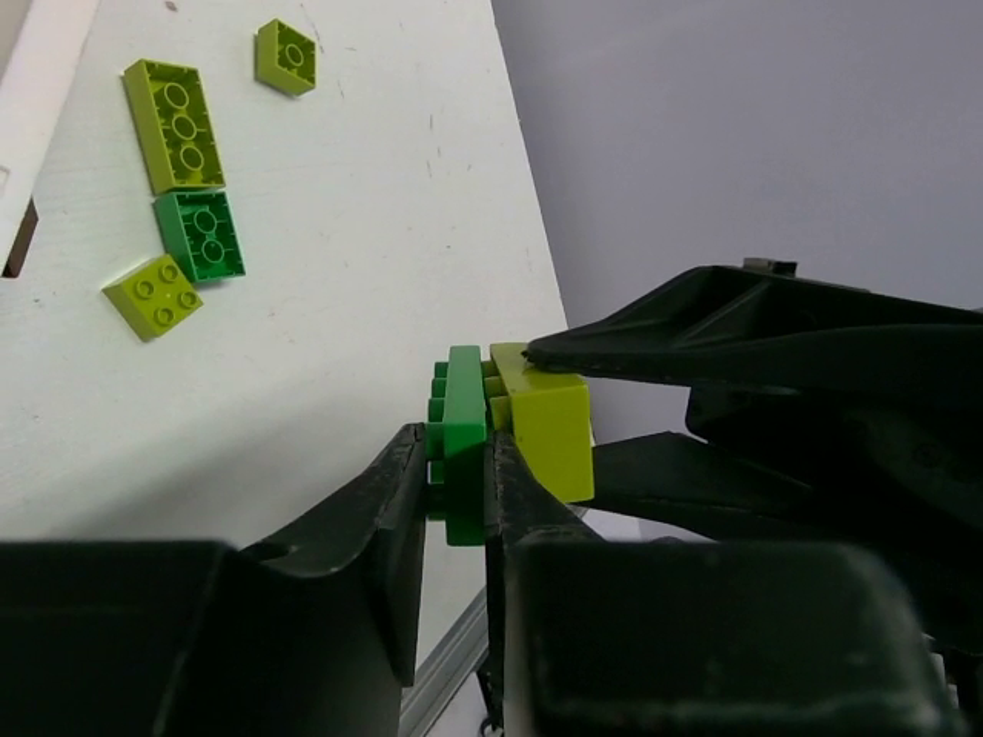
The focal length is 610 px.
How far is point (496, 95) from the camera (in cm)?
62.8
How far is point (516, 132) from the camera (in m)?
0.657
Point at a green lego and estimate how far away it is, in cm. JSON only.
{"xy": [195, 218], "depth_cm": 32.9}
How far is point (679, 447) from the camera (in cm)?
19.5
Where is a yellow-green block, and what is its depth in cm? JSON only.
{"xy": [547, 403], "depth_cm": 14.7}
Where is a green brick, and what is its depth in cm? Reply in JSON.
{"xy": [284, 52], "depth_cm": 37.7}
